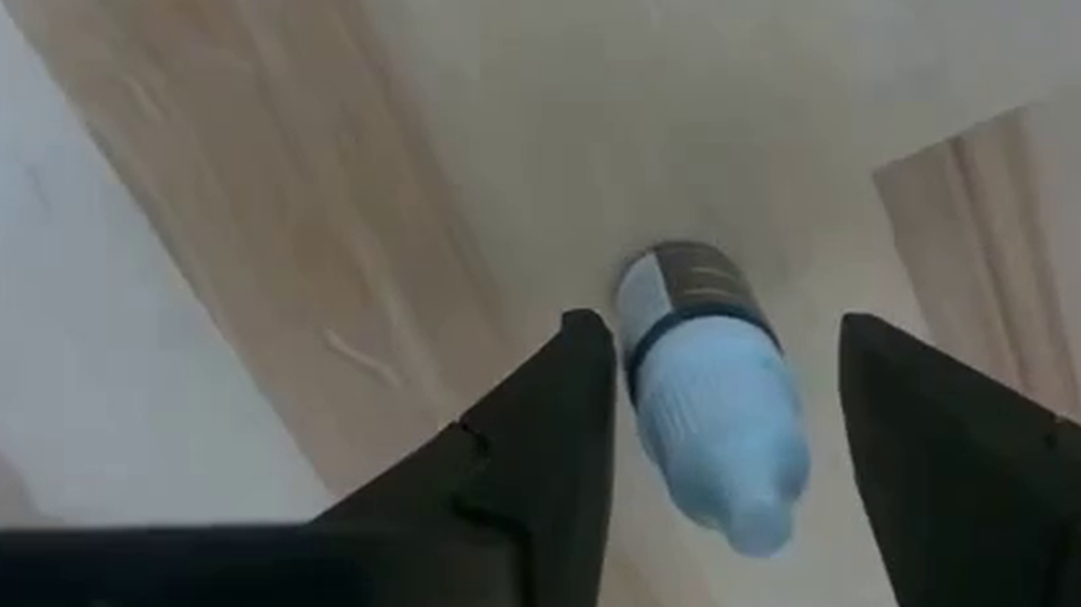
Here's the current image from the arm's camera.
<question>Ignore everything else; how wide is the bottle @ (711, 380)? I need it in m. Number only.</question>
<answer>0.018</answer>
<question>What distance separates the bottle @ (711, 380) from the camera? I need it in m. Number only.</question>
<answer>0.090</answer>
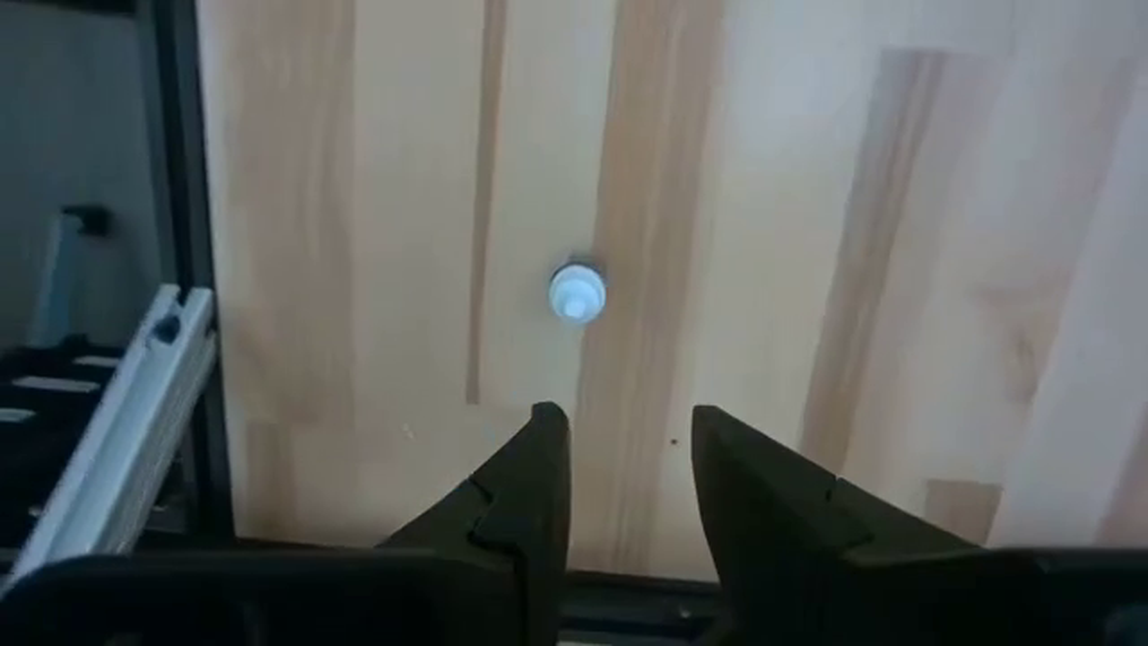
<question>Ignore everything else; how wide is the white cap @ (576, 284)? I need it in m. Number only.</question>
<answer>0.018</answer>
<question>What distance separates the white cap @ (576, 284) from the camera? I need it in m. Number only.</question>
<answer>0.184</answer>
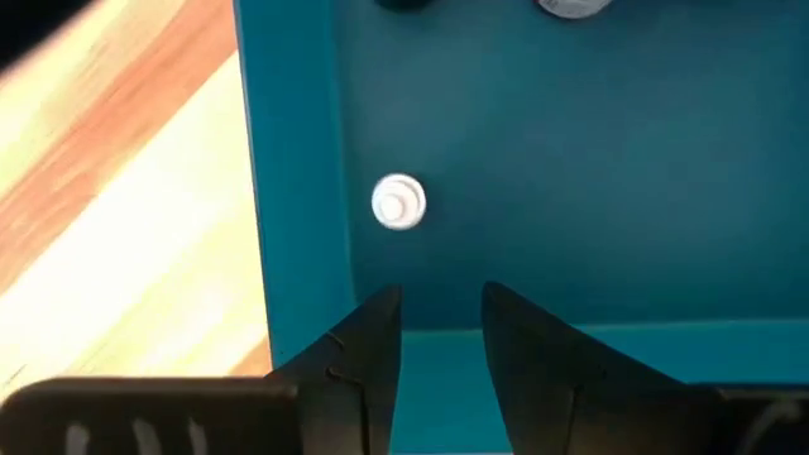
<question>What distance separates the white cap @ (397, 197) from the camera? I need it in m. Number only.</question>
<answer>0.129</answer>
